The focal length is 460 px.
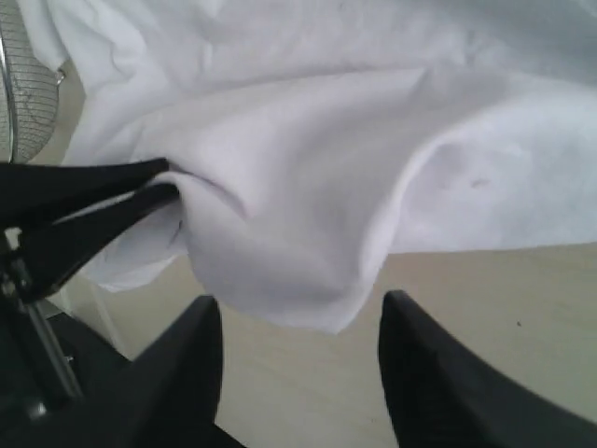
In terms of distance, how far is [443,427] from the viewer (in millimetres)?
76

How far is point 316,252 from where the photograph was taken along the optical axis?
18.2 cm

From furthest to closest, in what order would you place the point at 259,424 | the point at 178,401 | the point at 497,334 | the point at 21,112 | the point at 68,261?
the point at 21,112
the point at 259,424
the point at 497,334
the point at 68,261
the point at 178,401

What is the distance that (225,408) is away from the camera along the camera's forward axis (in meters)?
0.381

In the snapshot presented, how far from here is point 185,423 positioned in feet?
0.285

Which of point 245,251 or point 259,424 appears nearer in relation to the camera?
point 245,251

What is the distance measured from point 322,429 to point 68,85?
37.2 centimetres

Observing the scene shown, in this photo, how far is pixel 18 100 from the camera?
46.5cm

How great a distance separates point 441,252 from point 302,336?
0.395 ft

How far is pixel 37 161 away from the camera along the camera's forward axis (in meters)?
0.528

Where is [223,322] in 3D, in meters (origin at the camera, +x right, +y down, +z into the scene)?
(-0.057, 0.091, 0.356)

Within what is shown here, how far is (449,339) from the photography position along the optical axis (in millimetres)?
93

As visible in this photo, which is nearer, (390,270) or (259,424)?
(390,270)

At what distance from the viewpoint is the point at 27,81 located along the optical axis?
45.4 cm

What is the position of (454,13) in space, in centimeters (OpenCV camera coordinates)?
(6.0, -7.3, 17.7)

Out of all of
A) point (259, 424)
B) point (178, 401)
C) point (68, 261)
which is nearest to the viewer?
point (178, 401)

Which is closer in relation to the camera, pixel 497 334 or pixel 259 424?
pixel 497 334

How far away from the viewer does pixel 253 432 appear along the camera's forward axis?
36.1 cm

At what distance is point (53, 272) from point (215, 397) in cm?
8.3

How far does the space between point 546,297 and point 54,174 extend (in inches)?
7.77

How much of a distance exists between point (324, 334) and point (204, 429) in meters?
0.187

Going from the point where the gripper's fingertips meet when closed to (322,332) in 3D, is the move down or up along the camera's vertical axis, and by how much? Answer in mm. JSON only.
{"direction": "down", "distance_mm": 46}

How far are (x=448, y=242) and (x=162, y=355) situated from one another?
0.145 meters

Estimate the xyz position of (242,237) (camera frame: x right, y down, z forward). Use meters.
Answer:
(-0.022, 0.014, 0.187)

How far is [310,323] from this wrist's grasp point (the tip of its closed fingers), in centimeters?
7.3

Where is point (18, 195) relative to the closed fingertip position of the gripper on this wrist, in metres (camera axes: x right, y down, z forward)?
(-0.096, -0.037, 0.036)

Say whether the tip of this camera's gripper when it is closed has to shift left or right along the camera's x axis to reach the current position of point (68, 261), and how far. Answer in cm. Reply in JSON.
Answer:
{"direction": "left", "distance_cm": 8.2}
